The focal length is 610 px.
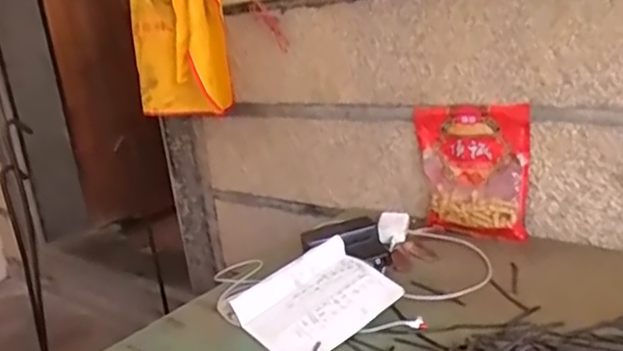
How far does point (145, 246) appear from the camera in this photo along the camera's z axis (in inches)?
92.48

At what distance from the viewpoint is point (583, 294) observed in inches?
33.63

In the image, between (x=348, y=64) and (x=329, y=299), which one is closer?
(x=329, y=299)

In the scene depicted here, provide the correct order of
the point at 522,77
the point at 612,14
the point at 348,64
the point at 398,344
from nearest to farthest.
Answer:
the point at 398,344
the point at 612,14
the point at 522,77
the point at 348,64

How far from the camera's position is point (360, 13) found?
3.883 feet

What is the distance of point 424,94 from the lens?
3.797 feet

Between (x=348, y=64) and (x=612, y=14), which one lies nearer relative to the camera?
(x=612, y=14)

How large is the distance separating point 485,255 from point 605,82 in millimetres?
327

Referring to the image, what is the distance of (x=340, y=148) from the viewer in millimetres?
1270

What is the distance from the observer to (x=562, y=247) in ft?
3.35

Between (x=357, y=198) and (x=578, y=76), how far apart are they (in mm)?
546

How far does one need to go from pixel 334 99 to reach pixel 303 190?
0.23 meters

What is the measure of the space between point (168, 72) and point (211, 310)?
0.68m

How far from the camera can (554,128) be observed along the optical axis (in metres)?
1.00

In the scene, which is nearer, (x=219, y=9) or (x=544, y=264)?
(x=544, y=264)

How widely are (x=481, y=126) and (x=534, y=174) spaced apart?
0.403 feet

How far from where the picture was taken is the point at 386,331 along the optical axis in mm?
816

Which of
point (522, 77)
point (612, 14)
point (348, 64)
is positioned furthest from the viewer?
point (348, 64)

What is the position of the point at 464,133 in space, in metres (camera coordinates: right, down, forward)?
(0.274, -0.074, 1.098)

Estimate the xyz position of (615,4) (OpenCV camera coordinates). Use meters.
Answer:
(0.446, -0.251, 0.898)

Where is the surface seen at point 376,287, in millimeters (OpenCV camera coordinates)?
(93, 160, 877)

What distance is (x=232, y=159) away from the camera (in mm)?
1533

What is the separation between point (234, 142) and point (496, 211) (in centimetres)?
67.2
